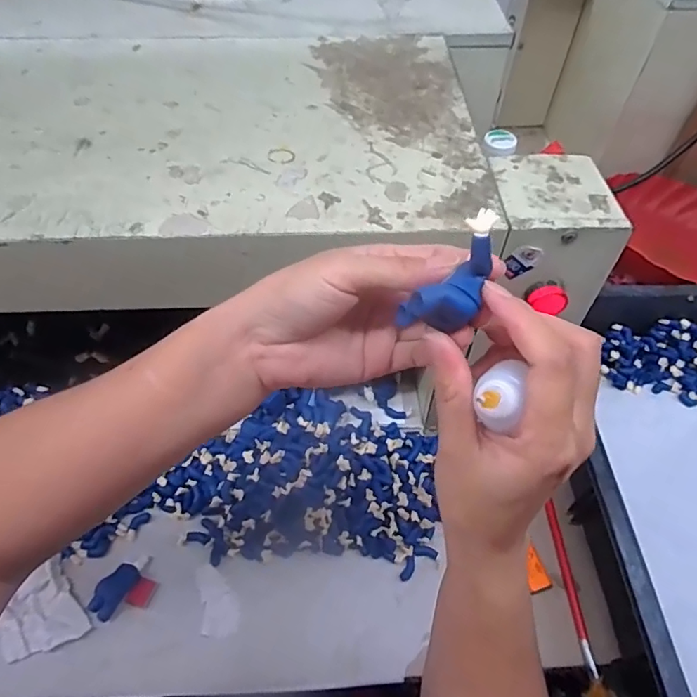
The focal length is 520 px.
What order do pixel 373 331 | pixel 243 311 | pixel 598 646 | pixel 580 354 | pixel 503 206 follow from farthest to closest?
pixel 598 646
pixel 503 206
pixel 373 331
pixel 243 311
pixel 580 354

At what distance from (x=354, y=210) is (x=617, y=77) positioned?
56.7cm

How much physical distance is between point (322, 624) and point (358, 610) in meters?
0.032

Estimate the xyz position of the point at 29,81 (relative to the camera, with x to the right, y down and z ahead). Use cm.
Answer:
(-27.6, -23.1, 45.2)

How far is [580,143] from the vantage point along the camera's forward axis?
0.799 meters

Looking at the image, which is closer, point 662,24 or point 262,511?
point 262,511

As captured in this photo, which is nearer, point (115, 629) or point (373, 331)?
point (373, 331)

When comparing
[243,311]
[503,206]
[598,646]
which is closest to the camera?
[243,311]

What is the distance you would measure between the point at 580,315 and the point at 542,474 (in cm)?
23.6

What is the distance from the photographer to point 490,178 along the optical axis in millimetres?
375

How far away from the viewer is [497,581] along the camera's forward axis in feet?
0.819

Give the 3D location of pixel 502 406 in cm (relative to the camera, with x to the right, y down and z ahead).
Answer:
(5.8, 2.2, 19.7)

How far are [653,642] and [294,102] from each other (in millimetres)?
488

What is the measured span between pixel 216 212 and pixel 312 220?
66 mm

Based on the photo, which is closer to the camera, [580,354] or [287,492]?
[580,354]

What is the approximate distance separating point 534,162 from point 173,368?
0.968 feet

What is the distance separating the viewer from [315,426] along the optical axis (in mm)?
532

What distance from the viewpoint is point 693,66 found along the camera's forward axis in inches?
25.94

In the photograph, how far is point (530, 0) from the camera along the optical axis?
772 mm

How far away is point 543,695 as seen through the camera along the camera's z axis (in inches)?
11.75

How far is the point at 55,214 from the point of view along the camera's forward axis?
345 millimetres

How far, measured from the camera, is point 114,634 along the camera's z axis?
445 millimetres

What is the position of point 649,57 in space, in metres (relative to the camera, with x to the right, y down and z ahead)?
(0.370, -0.357, 0.642)
